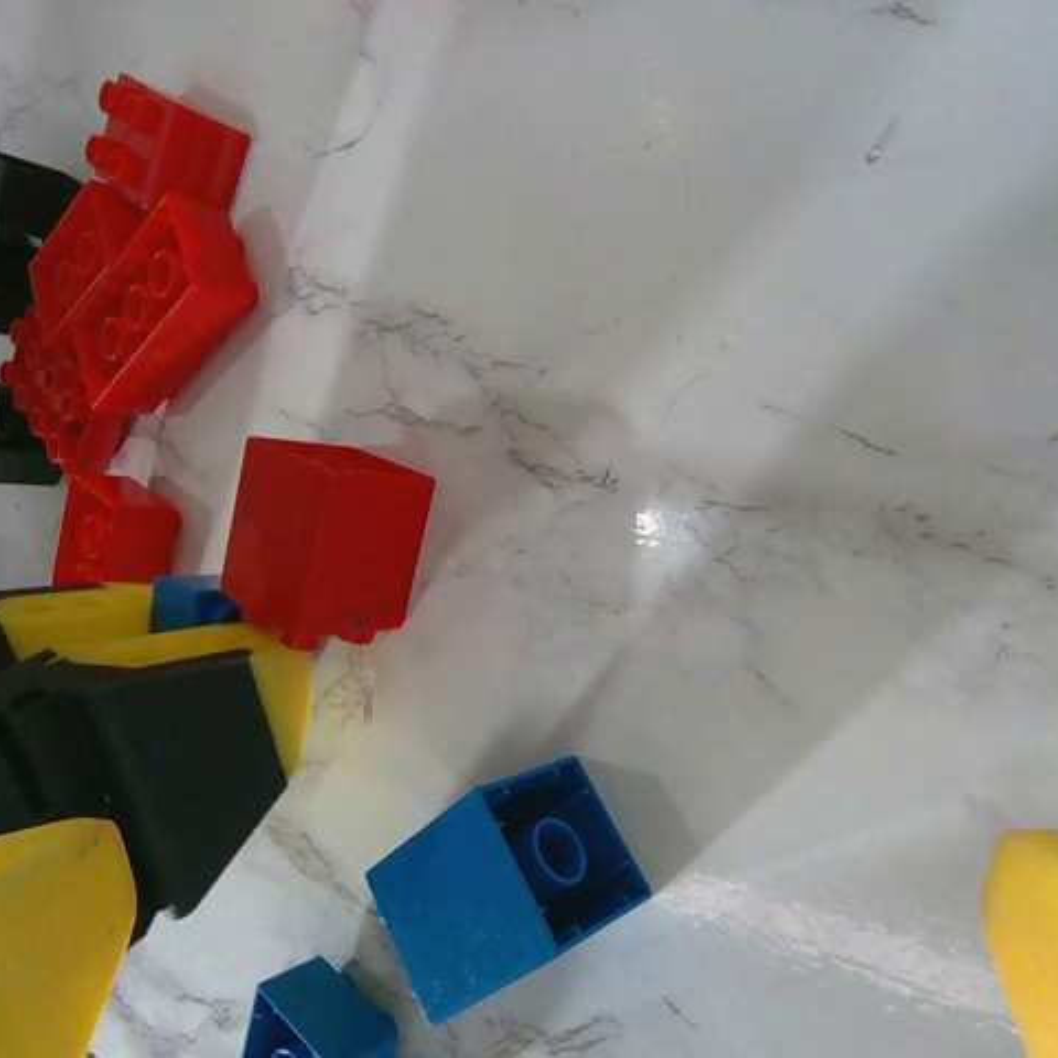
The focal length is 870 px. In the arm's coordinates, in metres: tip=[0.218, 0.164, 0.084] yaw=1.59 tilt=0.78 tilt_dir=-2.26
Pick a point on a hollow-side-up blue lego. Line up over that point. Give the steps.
Hollow-side-up blue lego: at (512, 884)
Going straight down, the gripper lands at: (811, 759)
Gap right in the picture ~ -0.041 m
Gap up in the picture ~ -0.021 m
Picture right, in the arm's axes = (cos(yaw), sin(yaw)) = (cos(1.59), sin(1.59)) = (-0.019, 1.000)
Picture up, in the arm's axes = (-sin(yaw), cos(yaw)) = (-1.000, -0.019)
Move = gap right * picture right + gap up * picture up = -0.041 * (-0.019, 1.000) + (-0.021) * (-1.000, -0.019) = (0.022, -0.041) m
Target = tip + move = (0.218, 0.164) + (0.022, -0.041) = (0.240, 0.123) m
Length of the move = sqrt(0.022**2 + (-0.041)**2) = 0.047 m
Lined up before the move (within 0.02 m)? 0.047 >= 0.02, so no
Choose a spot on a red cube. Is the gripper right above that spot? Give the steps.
Red cube: at (322, 536)
Going straight down, the gripper lands at: (811, 759)
Gap right in the picture ~ -0.094 m
Gap up in the picture ~ 0.041 m
Picture right, in the arm's axes = (cos(yaw), sin(yaw)) = (cos(1.59), sin(1.59)) = (-0.019, 1.000)
Picture up, in the arm's axes = (-sin(yaw), cos(yaw)) = (-1.000, -0.019)
Move = gap right * picture right + gap up * picture up = -0.094 * (-0.019, 1.000) + 0.041 * (-1.000, -0.019) = (-0.039, -0.095) m
Target = tip + move = (0.218, 0.164) + (-0.039, -0.095) = (0.179, 0.069) m
Length of the move = sqrt((-0.039)**2 + (-0.095)**2) = 0.103 m
Lined up (within 0.02 m)? 0.103 >= 0.02, so no
